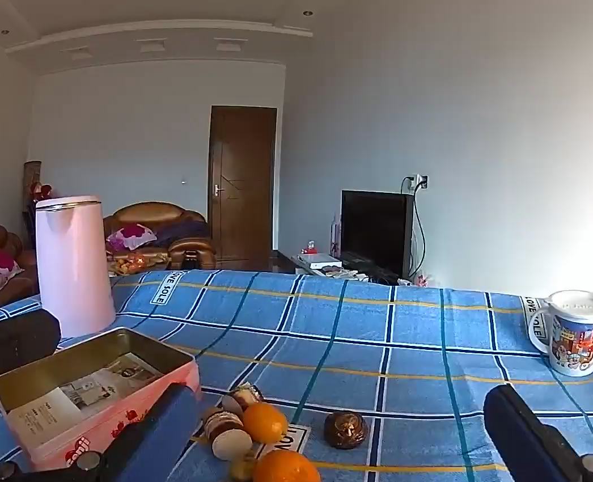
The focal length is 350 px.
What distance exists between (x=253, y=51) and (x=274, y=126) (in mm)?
1107

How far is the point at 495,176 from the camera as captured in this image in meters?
1.31

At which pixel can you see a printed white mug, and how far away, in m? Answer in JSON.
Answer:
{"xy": [576, 332], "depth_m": 0.316}

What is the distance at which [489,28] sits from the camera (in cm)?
122.6

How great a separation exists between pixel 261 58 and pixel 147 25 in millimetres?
1663

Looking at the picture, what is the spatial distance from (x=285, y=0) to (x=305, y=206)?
7.208 ft

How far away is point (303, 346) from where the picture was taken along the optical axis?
1.486 feet

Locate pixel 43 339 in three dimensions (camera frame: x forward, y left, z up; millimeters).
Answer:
(107, 101, -34)

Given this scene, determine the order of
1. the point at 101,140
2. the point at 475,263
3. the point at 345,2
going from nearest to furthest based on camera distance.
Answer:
the point at 475,263
the point at 345,2
the point at 101,140

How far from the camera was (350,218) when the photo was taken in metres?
2.29

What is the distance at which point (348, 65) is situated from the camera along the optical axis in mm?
2667

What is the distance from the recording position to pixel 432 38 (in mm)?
1629

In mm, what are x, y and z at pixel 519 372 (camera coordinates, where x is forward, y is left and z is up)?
(351, -280, -160)

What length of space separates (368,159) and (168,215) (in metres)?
2.46

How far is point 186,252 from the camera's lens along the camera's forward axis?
3384 millimetres

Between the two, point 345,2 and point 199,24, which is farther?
point 199,24

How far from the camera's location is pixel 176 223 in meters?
3.79

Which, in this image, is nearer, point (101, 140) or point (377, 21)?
point (377, 21)
